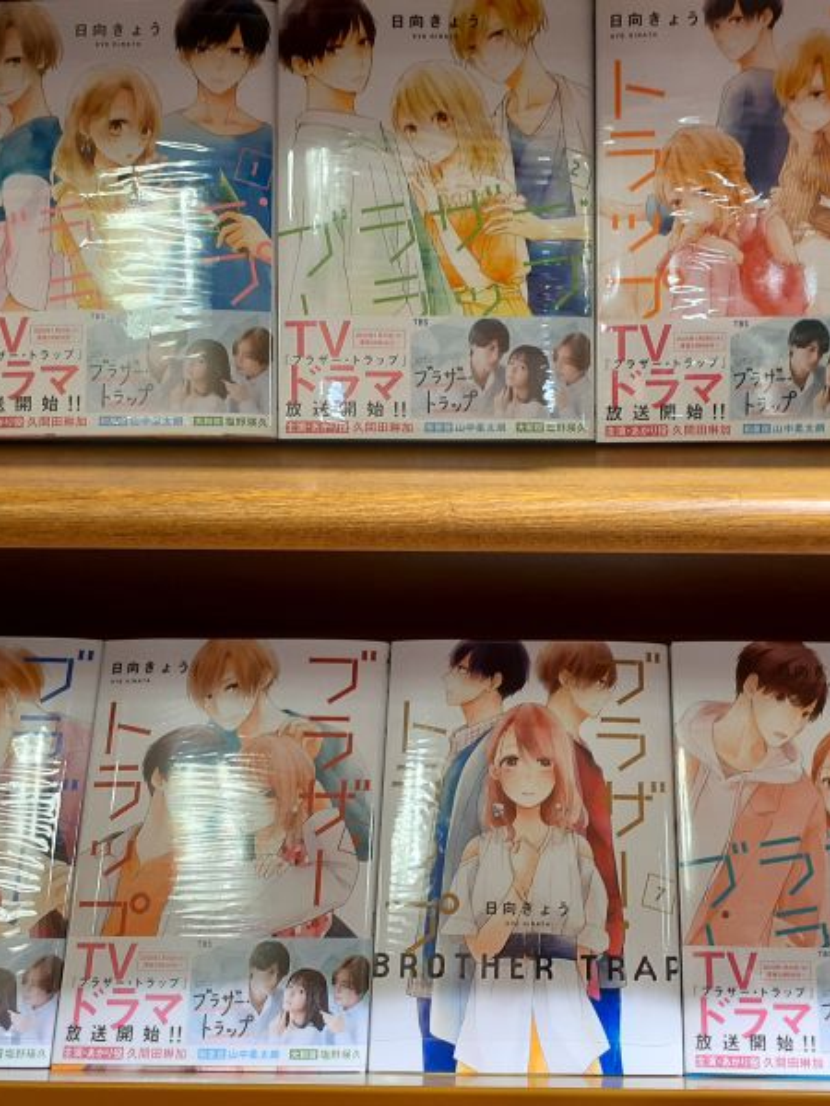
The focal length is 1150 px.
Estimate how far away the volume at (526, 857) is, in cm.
50.7
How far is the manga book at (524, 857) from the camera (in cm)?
50.7
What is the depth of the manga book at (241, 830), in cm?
50.8
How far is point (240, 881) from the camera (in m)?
0.501
